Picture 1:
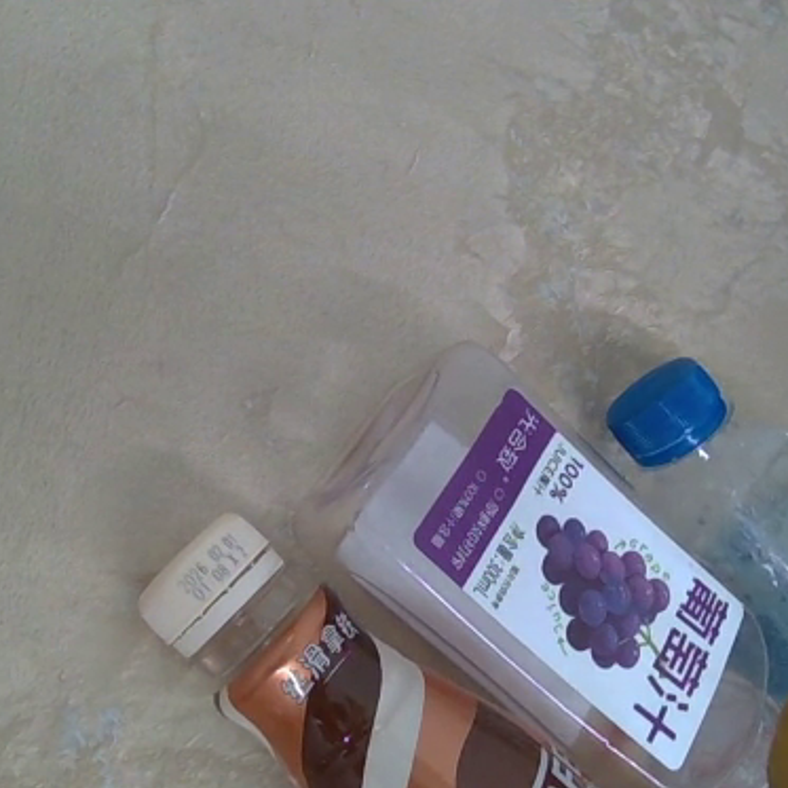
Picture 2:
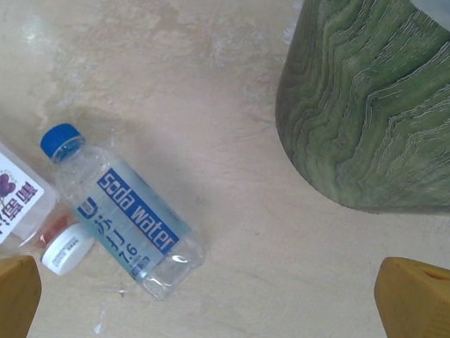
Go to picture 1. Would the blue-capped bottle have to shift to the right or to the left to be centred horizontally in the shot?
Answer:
left
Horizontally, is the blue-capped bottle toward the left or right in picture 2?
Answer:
left
